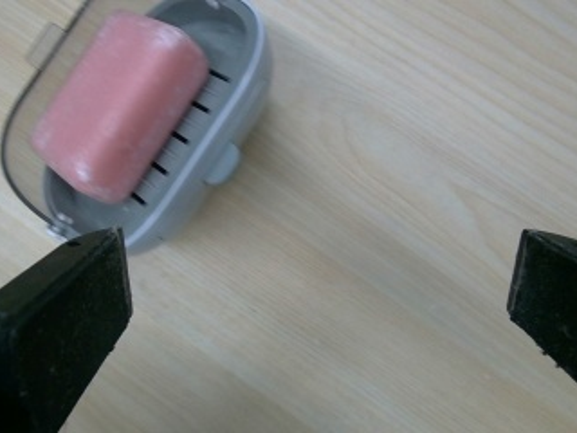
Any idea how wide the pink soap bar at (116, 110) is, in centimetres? Around 4.9 cm.
